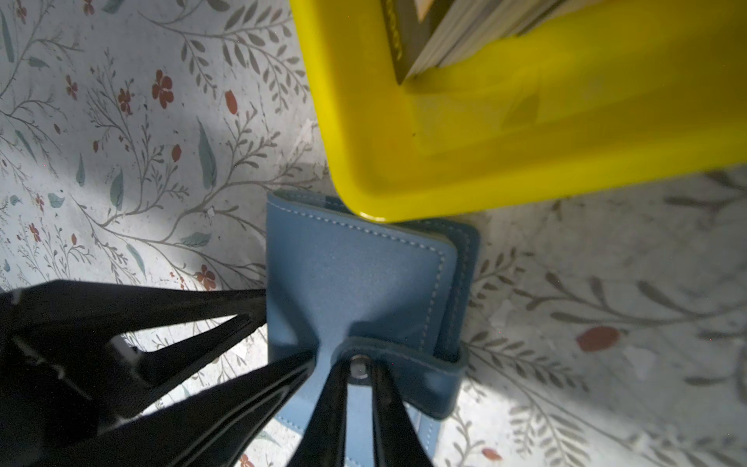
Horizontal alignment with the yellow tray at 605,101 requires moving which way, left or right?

right

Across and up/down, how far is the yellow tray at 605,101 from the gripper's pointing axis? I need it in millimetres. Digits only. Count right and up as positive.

[60, 85]

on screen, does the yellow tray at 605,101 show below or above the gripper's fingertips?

above

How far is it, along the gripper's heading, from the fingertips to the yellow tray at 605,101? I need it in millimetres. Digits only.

9

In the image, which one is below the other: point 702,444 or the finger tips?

point 702,444

